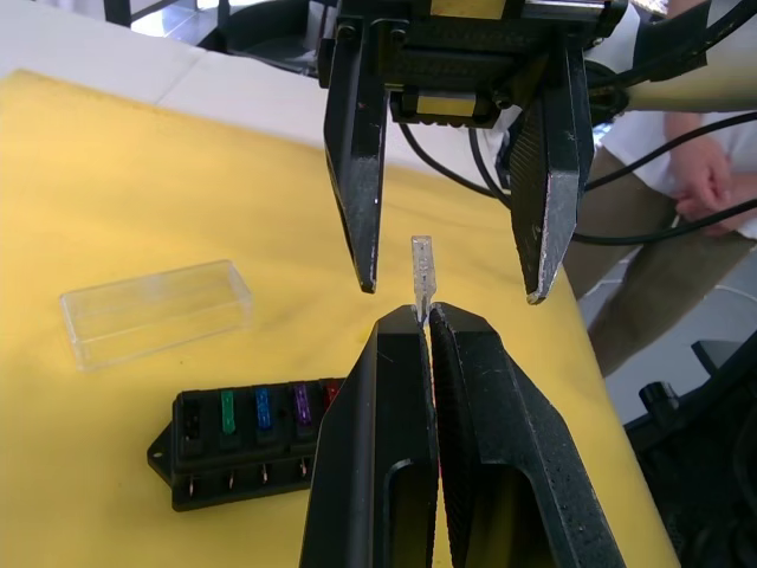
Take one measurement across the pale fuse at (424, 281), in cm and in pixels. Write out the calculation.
Physical size ≈ 1.9 cm
Opposite edges: (422, 235), (426, 323)
Size in pixels = √((426 − 422)² + (323 − 235)²) = 88 px
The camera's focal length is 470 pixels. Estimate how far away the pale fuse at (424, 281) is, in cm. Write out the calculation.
Distance from the camera = focal length × physical size ÷ size in pixels = 470 × 1.9 ÷ 88 = 10.1 cm
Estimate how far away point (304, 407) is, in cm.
21.5
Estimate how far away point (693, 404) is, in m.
0.519
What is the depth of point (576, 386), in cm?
32.6
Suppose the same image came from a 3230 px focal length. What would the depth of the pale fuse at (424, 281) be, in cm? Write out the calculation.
Distance from the camera = focal length × physical size ÷ size in pixels = 3230 × 1.9 ÷ 88 = 69.7 cm
